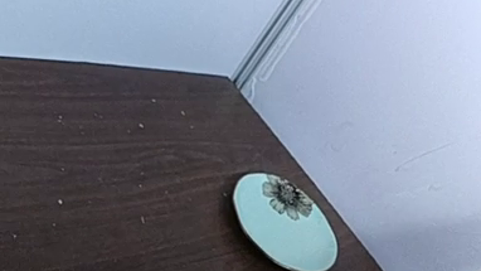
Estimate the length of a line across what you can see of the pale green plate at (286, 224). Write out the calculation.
Actual size ≈ 19.5 cm
Edges: (241, 180), (329, 268)
Size in the image = √((329 - 241)² + (268 - 180)²) = 124 px
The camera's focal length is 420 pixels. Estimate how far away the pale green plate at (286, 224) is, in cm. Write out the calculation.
Depth = focal length × actual size / size in the image = 420 × 19.5 / 124 = 66.0 cm
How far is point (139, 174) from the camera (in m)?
0.583
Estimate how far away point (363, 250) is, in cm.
74.5
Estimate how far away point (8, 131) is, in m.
0.501
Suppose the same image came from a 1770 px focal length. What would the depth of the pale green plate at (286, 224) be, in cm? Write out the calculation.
Depth = focal length × actual size / size in the image = 1770 × 19.5 / 124 = 278.3 cm
